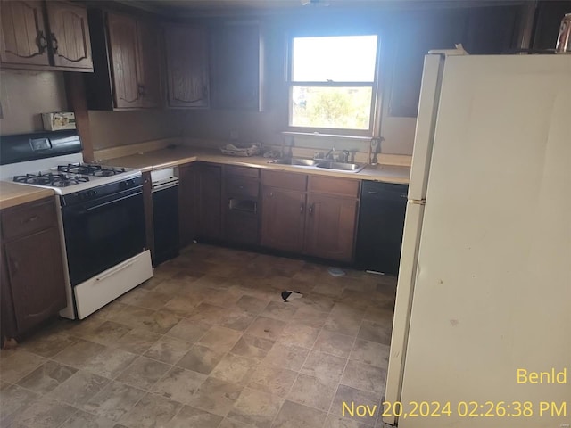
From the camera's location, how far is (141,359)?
227 centimetres

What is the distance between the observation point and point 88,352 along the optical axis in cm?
232

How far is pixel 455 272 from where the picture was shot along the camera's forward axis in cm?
154

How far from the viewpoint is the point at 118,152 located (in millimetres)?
3639

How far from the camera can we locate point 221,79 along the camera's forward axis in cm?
389

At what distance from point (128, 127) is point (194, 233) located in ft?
3.91

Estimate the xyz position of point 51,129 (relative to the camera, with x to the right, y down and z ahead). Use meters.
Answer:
(-1.73, -0.62, 2.92)

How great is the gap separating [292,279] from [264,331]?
31.0 inches

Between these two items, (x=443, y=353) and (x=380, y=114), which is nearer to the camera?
(x=443, y=353)

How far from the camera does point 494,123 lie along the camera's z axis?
137 centimetres

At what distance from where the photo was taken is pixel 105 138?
3527 millimetres

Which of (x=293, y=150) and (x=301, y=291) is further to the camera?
(x=293, y=150)

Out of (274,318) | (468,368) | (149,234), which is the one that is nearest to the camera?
(468,368)

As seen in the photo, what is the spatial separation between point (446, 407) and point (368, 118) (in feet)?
8.71

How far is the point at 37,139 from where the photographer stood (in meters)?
2.79

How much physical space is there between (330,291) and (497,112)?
206 centimetres

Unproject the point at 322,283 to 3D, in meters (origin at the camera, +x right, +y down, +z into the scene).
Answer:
(0.30, 0.58, 3.26)

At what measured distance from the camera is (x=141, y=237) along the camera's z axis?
309 centimetres

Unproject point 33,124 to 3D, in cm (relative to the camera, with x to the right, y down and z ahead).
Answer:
(-182, -65, 286)

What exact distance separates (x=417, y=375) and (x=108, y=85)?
297 cm

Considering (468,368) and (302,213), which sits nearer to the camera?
(468,368)

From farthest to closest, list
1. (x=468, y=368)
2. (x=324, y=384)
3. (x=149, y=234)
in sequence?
(x=149, y=234)
(x=324, y=384)
(x=468, y=368)

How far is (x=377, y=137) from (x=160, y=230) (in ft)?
6.99
